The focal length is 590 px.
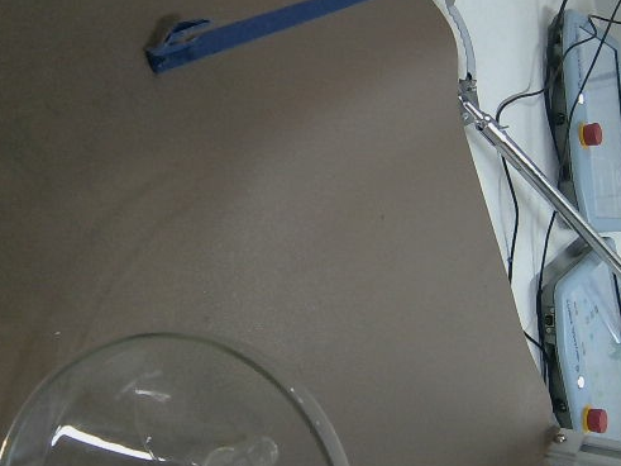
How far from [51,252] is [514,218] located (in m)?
0.59

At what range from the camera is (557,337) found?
699 mm

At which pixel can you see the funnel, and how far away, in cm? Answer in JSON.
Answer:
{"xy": [170, 446], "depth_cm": 22.9}

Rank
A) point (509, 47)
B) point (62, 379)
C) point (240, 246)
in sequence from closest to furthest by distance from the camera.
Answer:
point (62, 379)
point (240, 246)
point (509, 47)

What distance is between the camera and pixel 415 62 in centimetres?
37.6

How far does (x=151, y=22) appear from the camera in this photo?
241 mm

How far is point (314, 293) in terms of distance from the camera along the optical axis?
11.80 inches

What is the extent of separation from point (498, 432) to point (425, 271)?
145 millimetres

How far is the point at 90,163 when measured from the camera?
0.717 ft

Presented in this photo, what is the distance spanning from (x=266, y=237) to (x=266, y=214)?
11 millimetres

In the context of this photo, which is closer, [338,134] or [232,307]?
[232,307]

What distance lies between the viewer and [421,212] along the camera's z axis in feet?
1.22

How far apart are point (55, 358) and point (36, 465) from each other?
3.6 centimetres

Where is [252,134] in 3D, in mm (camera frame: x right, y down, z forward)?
(-27, -46, 276)

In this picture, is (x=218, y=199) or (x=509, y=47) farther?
(x=509, y=47)

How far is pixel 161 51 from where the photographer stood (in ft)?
0.79

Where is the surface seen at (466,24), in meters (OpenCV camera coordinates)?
(0.168, -0.225, 0.639)

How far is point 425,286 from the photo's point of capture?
372 millimetres
